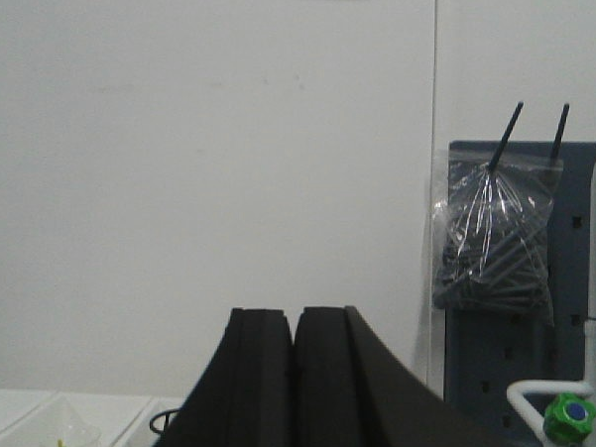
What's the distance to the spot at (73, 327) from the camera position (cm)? About 86.3 cm
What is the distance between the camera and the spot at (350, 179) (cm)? About 83.7 cm
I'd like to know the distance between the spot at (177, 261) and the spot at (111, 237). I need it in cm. About 12.3 cm
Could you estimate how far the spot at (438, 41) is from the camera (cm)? About 82.6 cm
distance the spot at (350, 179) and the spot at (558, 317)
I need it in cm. About 39.3 cm
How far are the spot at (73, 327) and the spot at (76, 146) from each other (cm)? About 31.9 cm
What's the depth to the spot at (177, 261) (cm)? About 85.2 cm
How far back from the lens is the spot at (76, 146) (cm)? About 86.2 cm
